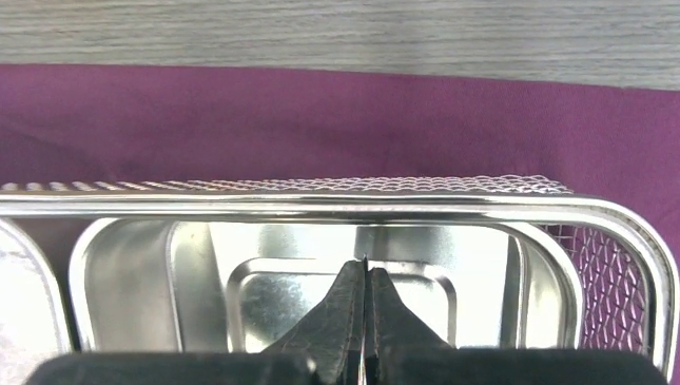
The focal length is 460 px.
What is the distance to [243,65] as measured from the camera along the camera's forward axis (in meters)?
0.18

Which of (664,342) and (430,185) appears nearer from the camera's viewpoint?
(664,342)

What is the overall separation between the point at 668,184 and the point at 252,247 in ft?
0.52

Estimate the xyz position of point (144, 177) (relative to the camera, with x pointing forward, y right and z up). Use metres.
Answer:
(0.196, -0.080, 0.006)

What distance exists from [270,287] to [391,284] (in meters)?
0.08

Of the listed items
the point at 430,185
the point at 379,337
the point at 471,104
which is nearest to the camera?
the point at 379,337

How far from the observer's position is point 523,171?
6.52 inches

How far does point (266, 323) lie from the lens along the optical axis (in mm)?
191

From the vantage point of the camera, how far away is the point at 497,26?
0.524 feet

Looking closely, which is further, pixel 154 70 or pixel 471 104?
pixel 154 70

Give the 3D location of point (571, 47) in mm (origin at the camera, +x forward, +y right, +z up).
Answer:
(156, 81, 50)

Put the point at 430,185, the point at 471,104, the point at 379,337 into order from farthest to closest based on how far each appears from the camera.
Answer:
1. the point at 471,104
2. the point at 430,185
3. the point at 379,337

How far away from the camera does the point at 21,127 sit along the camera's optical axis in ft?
0.67

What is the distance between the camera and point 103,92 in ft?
0.63

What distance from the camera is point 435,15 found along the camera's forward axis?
16.3cm

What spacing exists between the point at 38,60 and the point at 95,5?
0.113 ft

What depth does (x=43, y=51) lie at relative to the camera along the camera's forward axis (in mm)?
195

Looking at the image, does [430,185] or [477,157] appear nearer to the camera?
[430,185]

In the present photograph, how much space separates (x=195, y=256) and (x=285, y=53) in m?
0.09

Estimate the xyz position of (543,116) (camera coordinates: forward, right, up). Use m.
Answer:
(0.161, 0.074, 0.027)

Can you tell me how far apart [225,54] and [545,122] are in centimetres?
12.2

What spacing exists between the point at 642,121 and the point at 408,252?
3.79 inches

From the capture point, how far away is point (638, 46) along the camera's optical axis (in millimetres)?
152
